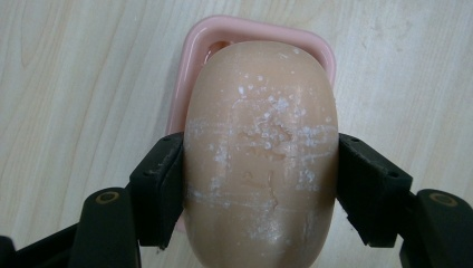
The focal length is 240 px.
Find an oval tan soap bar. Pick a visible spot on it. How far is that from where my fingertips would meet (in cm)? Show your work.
Where the fingertips would meet: at (257, 150), depth: about 11.4 cm
Oval tan soap bar: at (261, 136), depth: about 7.3 cm
Ahead = object depth - fingertip depth = 7.3 - 11.4 = -4.1 cm
Right of the fingertips: about -0.2 cm
Down from the fingertips: about -0.7 cm
Straight-line distance = sqrt(ahead^2 + right^2 + down^2) = sqrt((-4.1)^2 + (-0.2)^2 + (-0.7)^2) = 4.2 cm
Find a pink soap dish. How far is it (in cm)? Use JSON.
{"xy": [221, 30], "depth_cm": 13.9}
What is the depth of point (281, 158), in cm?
7.3
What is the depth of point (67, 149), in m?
0.164
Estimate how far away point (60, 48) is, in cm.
16.3
